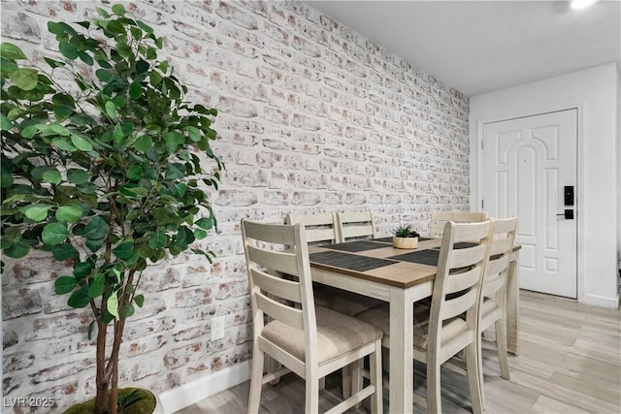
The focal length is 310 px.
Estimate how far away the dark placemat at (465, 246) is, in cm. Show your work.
Edge pixels: (453, 246), (477, 244)
Real size ≈ 16.9 cm
Size in the image = √((477 - 453)² + (246 - 244)²) = 24 px
Depth = focal length · real size / size in the image = 310 · 16.9 / 24 = 218.3 cm
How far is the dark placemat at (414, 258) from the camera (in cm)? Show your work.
Edge pixels: (388, 257), (437, 263)
Real size ≈ 27.8 cm
Size in the image = √((437 - 388)² + (263 - 257)²) = 49 px
Depth = focal length · real size / size in the image = 310 · 27.8 / 49 = 175.9 cm
